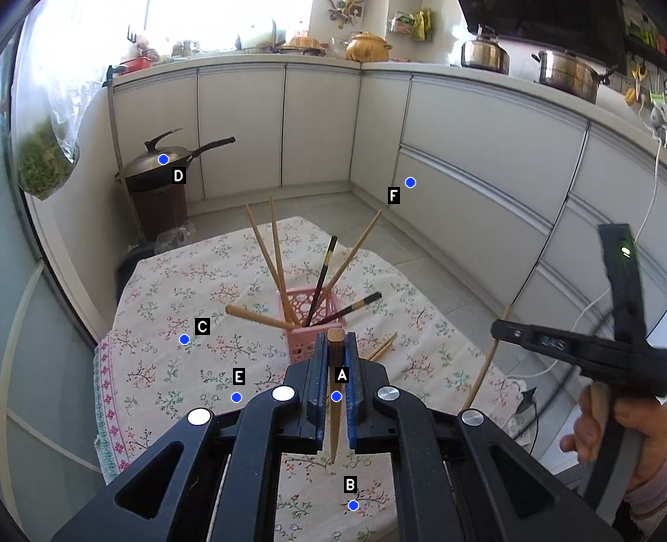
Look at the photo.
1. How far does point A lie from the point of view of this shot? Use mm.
128 millimeters
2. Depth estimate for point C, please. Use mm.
388 millimeters
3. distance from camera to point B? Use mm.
223 millimeters
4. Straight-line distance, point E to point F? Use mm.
1039 millimeters
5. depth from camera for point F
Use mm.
1077 millimeters
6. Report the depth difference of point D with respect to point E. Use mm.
444 millimeters
